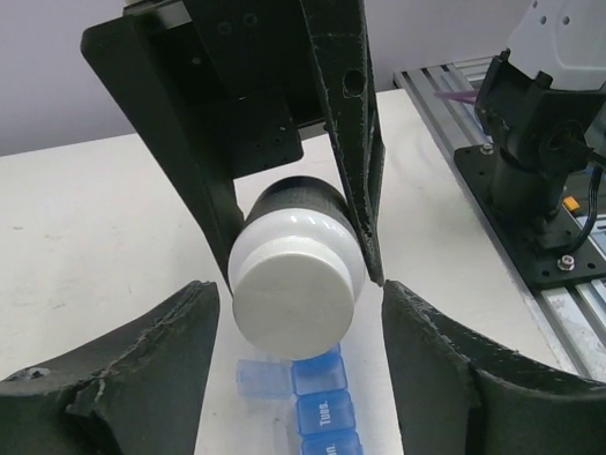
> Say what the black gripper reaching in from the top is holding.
A dark cylindrical container with a white cap
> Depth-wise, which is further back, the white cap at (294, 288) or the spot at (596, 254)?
the spot at (596, 254)
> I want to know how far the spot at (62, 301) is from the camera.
428 millimeters
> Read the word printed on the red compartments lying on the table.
They're blue, and it reads TUES.
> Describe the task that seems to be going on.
Apparently passing a capped container between two grippers
